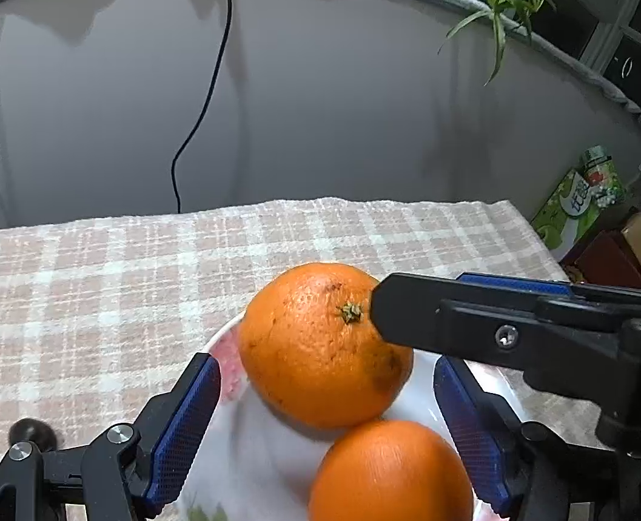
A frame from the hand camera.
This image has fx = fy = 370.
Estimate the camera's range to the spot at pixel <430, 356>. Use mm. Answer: 200 mm
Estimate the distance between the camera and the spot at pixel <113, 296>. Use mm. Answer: 196 mm
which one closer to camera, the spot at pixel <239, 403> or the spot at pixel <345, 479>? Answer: the spot at pixel <345, 479>
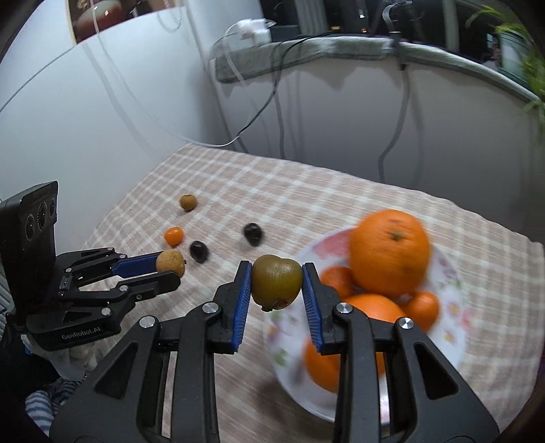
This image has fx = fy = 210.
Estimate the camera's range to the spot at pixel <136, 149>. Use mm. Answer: 401 mm
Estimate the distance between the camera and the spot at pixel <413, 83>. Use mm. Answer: 242 mm
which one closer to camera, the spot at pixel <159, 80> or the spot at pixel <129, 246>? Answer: the spot at pixel <129, 246>
